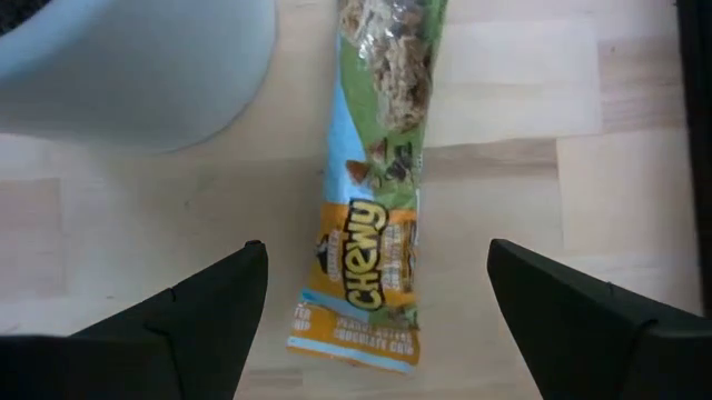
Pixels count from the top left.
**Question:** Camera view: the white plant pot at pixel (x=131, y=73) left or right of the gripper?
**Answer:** Easy: left.

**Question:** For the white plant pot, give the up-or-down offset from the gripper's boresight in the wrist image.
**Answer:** The white plant pot is 5.4 cm up.

